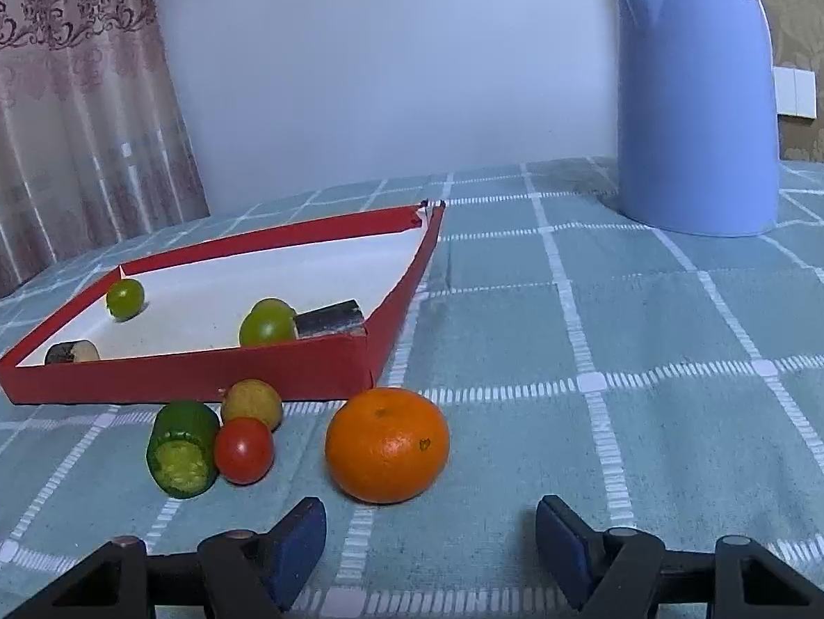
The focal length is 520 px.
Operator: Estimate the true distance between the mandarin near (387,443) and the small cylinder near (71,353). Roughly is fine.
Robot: roughly 0.24 meters
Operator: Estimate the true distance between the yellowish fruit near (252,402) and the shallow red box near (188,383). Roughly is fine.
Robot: roughly 0.06 meters
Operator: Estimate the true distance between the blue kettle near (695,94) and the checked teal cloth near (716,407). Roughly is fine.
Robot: roughly 0.25 meters
